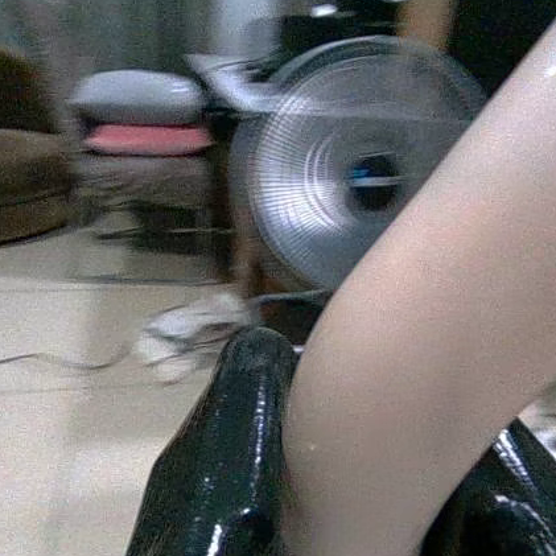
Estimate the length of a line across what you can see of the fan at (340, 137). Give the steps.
Real size ≈ 41.4 cm
Endpoints: (260, 235), (418, 44)
Size in the image = √((418 − 260)² + (235 − 44)²) = 248 px
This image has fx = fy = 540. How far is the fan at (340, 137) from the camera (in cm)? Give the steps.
Distance = focal length × real size ÷ size in the image = 540 × 41.4 ÷ 248 = 90.1 cm
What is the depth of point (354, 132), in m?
0.892
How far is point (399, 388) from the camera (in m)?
0.057
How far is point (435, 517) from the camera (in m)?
0.063
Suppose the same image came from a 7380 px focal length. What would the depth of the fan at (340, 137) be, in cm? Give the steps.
Distance = focal length × real size ÷ size in the image = 7380 × 41.4 ÷ 248 = 1232.0 cm
